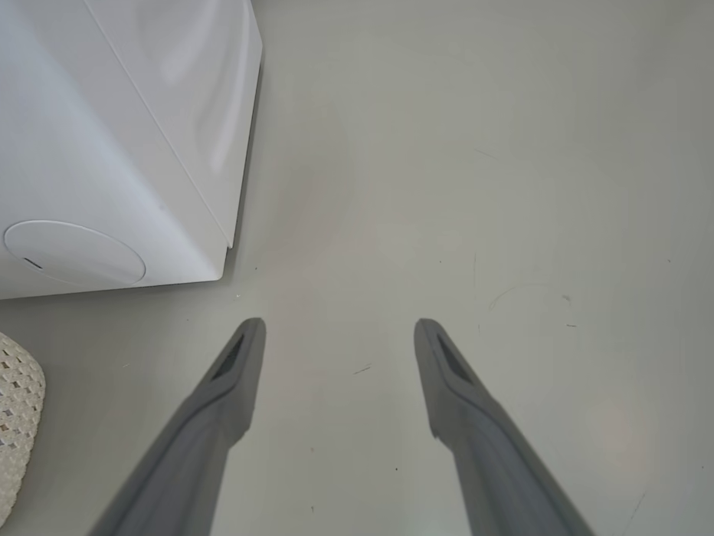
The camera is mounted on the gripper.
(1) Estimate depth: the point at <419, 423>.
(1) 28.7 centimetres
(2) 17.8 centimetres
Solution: 1
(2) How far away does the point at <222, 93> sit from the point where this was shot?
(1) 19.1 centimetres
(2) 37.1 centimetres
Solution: 2
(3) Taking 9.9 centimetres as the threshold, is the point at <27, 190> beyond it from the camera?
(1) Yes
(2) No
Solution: 1
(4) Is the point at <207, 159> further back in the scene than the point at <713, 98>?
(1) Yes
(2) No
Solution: 2
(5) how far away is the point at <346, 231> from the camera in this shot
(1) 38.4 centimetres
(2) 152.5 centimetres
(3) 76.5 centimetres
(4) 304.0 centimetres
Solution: 1
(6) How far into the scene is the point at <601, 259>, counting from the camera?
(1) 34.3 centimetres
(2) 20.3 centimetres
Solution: 1
